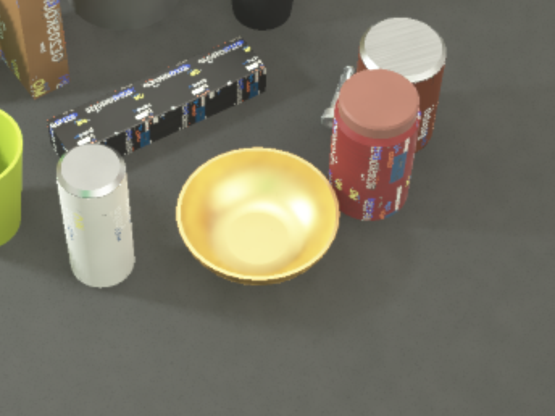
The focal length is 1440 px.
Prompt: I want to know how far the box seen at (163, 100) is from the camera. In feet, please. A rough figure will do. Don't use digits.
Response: four feet

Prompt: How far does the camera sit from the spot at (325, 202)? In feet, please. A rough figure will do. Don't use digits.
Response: four feet

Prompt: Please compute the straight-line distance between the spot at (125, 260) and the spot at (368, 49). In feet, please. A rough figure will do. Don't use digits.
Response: one foot

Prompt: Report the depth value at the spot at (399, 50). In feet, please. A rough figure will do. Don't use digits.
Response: four feet

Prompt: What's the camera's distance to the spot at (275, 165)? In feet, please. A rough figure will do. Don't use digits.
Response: four feet

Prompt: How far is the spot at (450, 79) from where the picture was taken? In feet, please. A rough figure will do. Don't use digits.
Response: four feet

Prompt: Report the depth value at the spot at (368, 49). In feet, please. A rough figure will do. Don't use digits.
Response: four feet

